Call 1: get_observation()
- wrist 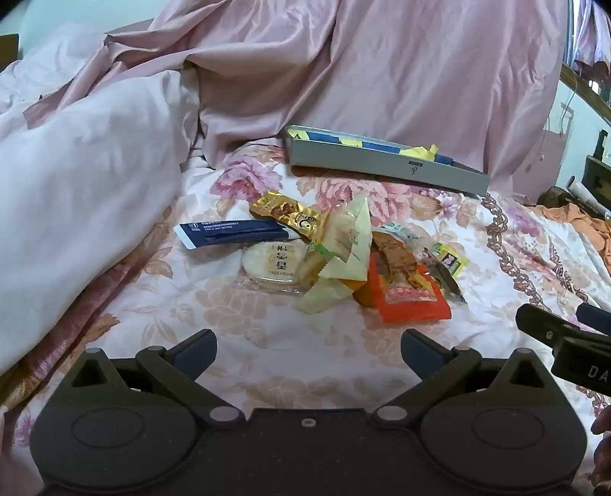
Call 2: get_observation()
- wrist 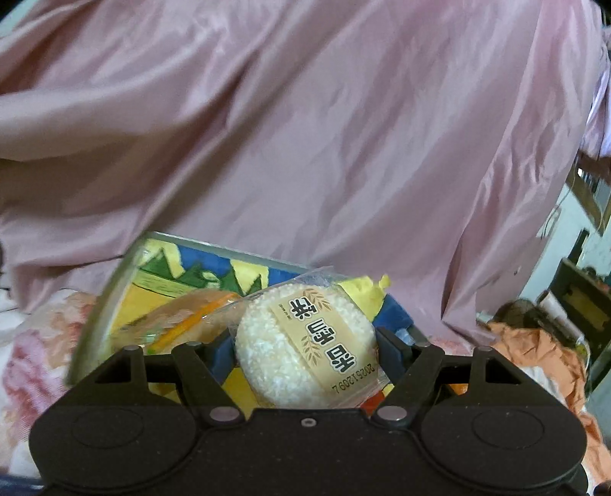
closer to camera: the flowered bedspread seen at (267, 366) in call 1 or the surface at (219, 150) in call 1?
The flowered bedspread seen at (267, 366) in call 1, it seems.

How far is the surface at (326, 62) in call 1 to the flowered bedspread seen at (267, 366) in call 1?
approx 52.0 cm

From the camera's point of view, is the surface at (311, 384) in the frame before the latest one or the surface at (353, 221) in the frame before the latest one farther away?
The surface at (353, 221) in the frame before the latest one is farther.

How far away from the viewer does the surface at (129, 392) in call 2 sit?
Around 5.8 cm.

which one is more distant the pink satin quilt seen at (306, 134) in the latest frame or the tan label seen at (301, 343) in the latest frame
My answer is the pink satin quilt.

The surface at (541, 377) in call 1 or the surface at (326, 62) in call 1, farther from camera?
the surface at (326, 62) in call 1

